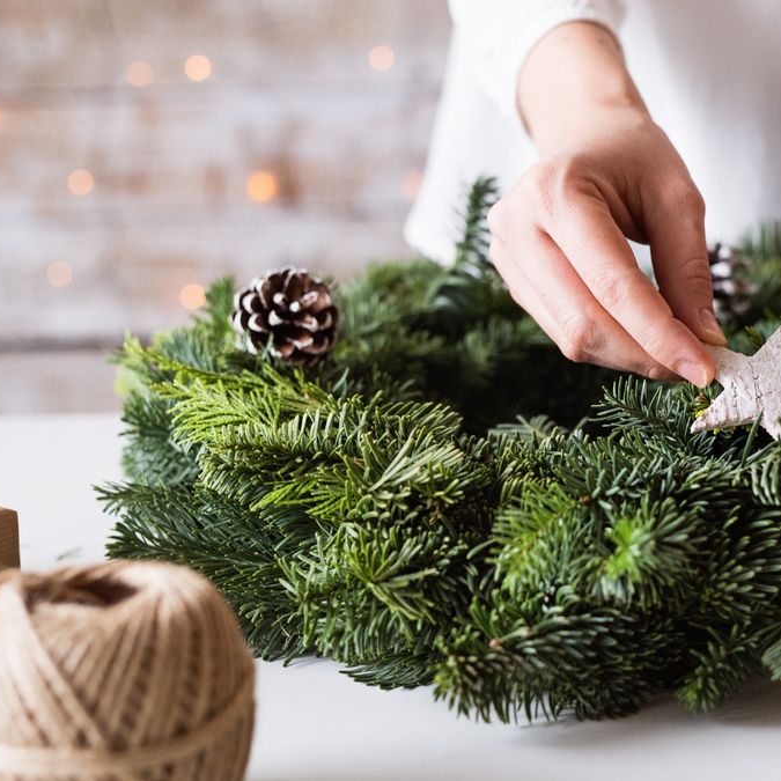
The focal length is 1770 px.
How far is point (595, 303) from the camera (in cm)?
68.5
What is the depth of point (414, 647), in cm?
63.8
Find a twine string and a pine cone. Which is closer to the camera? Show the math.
Twine string: pixel (97, 662), depth: about 52.3 cm
Pine cone: pixel (287, 316), depth: about 77.3 cm
Compare the depths: 52.3 < 77.3
Answer: twine string
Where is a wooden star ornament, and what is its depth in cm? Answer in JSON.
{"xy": [768, 388], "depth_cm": 66.5}
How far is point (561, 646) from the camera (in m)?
0.608
